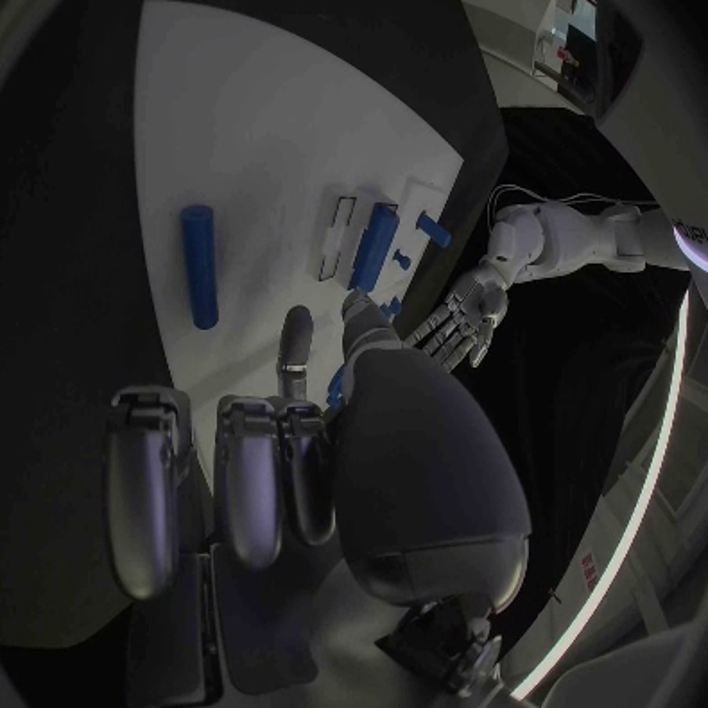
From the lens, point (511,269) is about 36.2 cm away.
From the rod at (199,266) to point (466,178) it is 42.5 cm.
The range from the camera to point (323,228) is 16.3 cm.
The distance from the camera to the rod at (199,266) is 9.0 cm.
